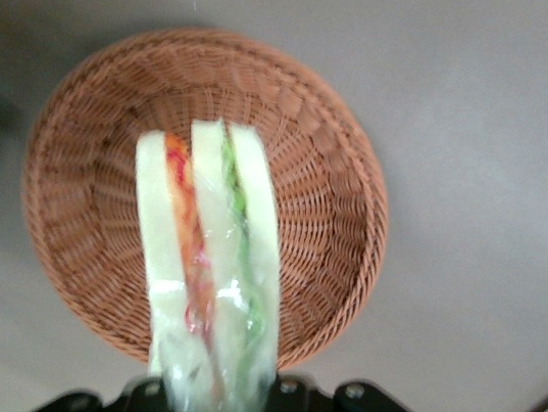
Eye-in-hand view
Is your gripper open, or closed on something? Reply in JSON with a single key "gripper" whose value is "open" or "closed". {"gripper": "closed"}
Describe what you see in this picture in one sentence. A sandwich in clear plastic wrapping is held at the gripper's dark fingers above a round, brown woven basket on a plain grey surface.
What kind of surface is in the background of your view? A plain, light grey surface
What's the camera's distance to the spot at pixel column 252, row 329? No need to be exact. 13 centimeters
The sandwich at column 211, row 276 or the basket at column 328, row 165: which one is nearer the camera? the sandwich
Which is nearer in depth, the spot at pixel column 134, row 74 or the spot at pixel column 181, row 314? the spot at pixel column 181, row 314
